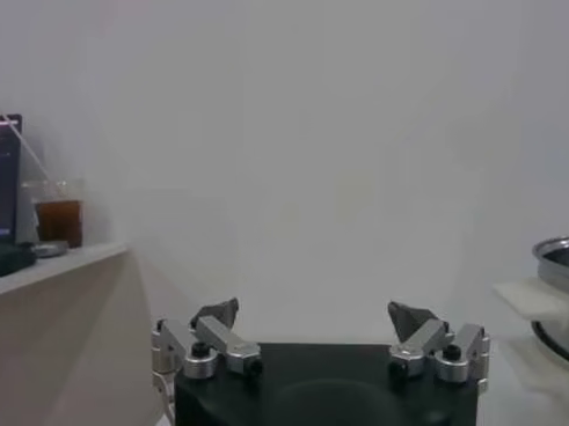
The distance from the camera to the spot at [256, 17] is 68 cm.
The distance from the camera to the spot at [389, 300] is 69 cm.
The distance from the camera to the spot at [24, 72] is 76 cm.
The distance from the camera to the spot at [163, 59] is 72 cm.
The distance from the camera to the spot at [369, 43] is 66 cm.
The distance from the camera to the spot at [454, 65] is 64 cm.
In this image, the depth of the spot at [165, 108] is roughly 72 cm.
